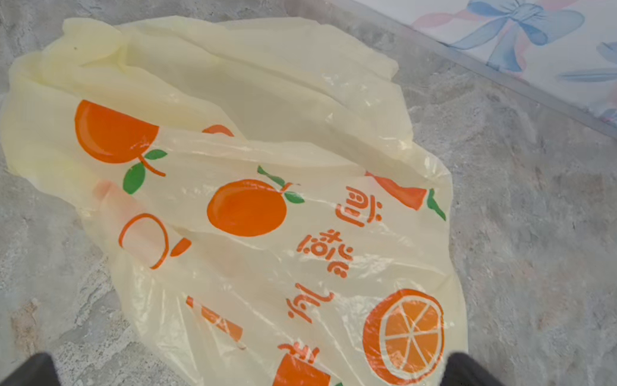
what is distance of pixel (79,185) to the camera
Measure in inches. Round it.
Roughly 8 in from the viewpoint.

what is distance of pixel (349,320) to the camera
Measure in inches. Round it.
Roughly 10 in from the viewpoint.

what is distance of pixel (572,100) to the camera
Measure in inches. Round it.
Roughly 27 in from the viewpoint.

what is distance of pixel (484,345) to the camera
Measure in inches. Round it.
Roughly 19 in from the viewpoint.

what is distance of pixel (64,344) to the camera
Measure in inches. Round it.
Roughly 11 in from the viewpoint.

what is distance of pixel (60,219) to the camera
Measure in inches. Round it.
Roughly 12 in from the viewpoint.

